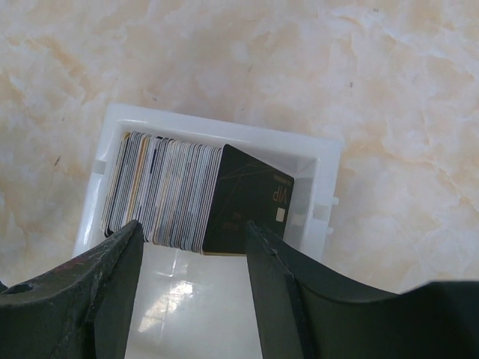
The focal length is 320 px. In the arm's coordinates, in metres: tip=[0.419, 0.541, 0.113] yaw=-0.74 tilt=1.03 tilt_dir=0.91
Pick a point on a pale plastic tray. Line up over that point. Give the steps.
Pale plastic tray: pixel (193, 321)
Spot straight below the gripper: (198, 226)
Error right in the image ≈ -0.014 m
Error up in the image ≈ -0.065 m
Image right, in the arm's axes = (cos(yaw), sin(yaw)) = (cos(-0.74), sin(-0.74)) = (0.738, -0.674)
Image up, in the arm's axes = (-sin(yaw), cos(yaw)) = (0.674, 0.738)
Move = error right × image right + error up × image up = -0.014 × (0.738, -0.674) + (-0.065) × (0.674, 0.738) = (-0.054, -0.039) m
Target = tip + move = (0.419, 0.541) + (-0.054, -0.039) = (0.365, 0.502) m
Distance to move = √((-0.054)² + (-0.039)²) = 0.067 m
Lined up to begin with (within 0.02 m)? 0.067 ≥ 0.02, so no
